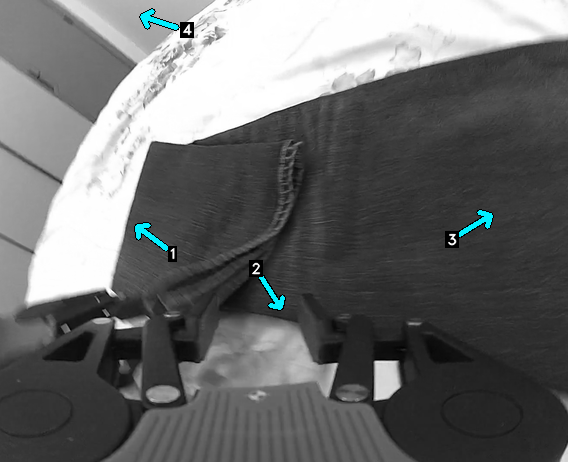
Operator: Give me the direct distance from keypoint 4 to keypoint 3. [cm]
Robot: around 282 centimeters
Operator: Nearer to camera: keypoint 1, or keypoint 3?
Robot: keypoint 3
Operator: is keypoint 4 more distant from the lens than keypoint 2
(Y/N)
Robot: Y
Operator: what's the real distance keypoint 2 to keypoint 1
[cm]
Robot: around 21 centimeters
